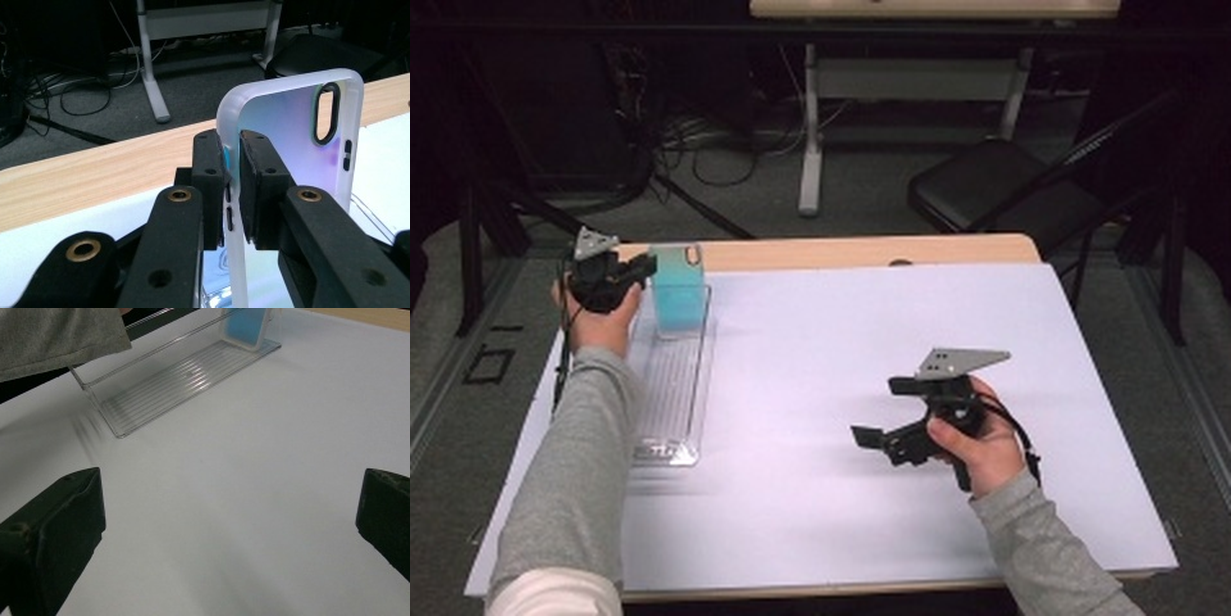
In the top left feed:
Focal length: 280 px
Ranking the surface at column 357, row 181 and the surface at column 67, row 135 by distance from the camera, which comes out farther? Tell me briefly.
The surface at column 67, row 135, by depth.

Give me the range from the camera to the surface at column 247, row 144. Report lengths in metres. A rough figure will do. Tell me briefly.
About 0.1 m.

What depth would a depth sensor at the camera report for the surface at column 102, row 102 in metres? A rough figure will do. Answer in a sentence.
It's 1.5 m away.

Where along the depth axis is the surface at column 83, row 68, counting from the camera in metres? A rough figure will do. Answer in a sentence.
It's 1.5 m away.

